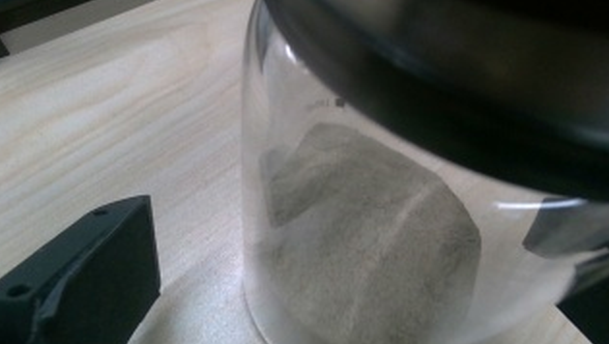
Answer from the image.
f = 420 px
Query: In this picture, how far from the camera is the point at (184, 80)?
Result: About 6.3 in.
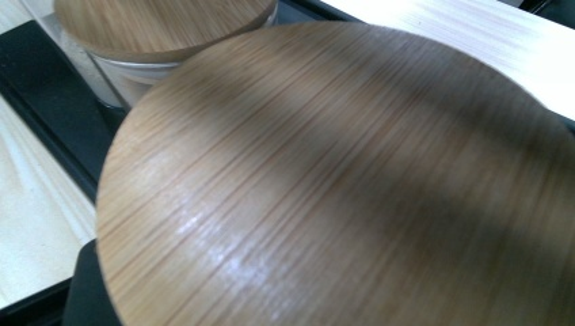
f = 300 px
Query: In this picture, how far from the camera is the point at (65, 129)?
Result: About 6.5 in.
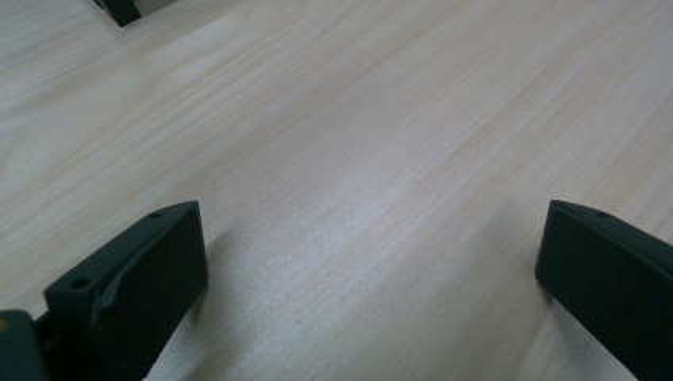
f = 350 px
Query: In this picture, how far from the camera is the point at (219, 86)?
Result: About 5.3 in.
